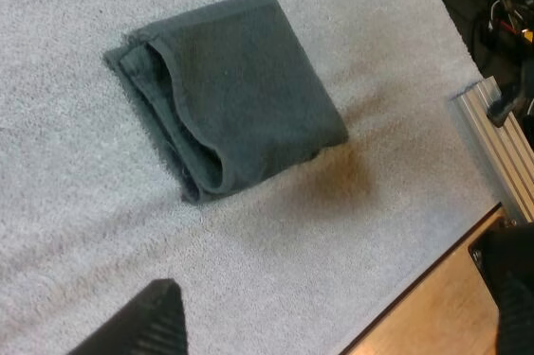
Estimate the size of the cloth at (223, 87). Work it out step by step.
True size ≈ 14.4 cm
Opposite edges: (183, 14), (271, 175)
Size in pixels = √((271 − 183)² + (175 − 14)²) = 183 px
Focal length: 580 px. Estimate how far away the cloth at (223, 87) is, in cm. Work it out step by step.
Depth = focal length × true size / size in pixels = 580 × 14.4 / 183 = 45.6 cm
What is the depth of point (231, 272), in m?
0.412
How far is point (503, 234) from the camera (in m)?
0.600
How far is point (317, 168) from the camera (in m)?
0.493
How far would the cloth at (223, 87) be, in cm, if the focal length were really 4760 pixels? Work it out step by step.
Depth = focal length × true size / size in pixels = 4760 × 14.4 / 183 = 374.6 cm
